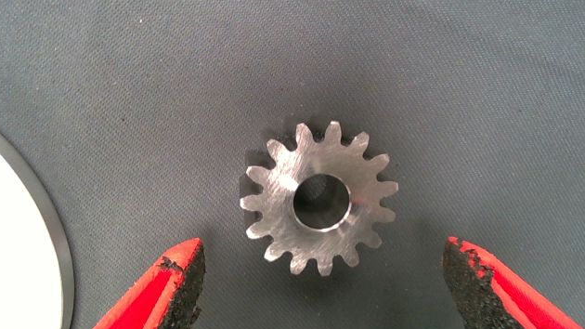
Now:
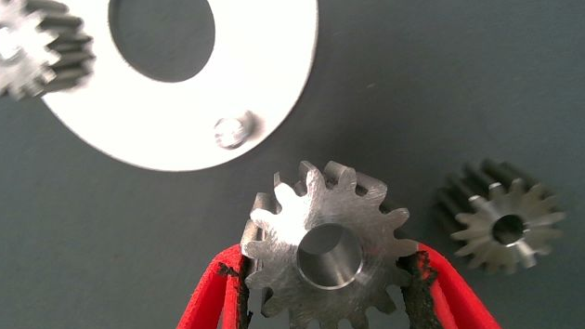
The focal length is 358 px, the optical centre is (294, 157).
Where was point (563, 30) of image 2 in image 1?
[412, 214]
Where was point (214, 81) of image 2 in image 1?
out of view
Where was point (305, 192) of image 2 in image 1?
moved
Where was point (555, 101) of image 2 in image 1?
[425, 294]
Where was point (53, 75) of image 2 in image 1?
out of view
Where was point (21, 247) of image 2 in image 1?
out of view
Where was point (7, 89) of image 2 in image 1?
out of view
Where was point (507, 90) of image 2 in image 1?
[362, 292]
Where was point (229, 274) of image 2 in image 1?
on the gripper
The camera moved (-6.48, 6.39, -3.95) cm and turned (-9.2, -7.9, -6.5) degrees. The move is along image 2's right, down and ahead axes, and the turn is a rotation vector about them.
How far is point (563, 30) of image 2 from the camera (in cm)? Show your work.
Same point in image 1: (412, 214)
Lens distortion: small
Without the rotation = (412, 214) rotated by (9.2, 7.9, 6.5) degrees = (463, 174)
Disparity in y = 174 - 30 = 144 px
Pixels from centre = 174 - 157 = 17 px
Depth = (focal length * move down - pixels from centre * move ahead) / disparity = (358 * 6.39 - 17 * (-3.95)) / 144 = (2287.62 - (-67.15)) / 144 = 2354.77 / 144 = 16.4 cm
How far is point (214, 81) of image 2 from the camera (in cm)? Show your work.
Same point in image 1: out of view, so can't triangulate
Depth ≈ 16.3 cm
